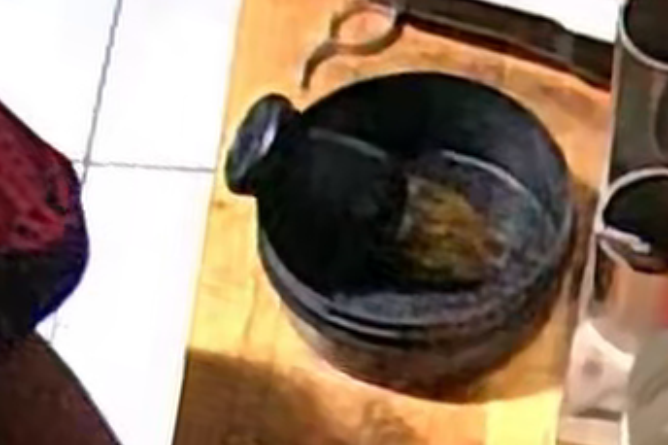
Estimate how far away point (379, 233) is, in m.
0.45
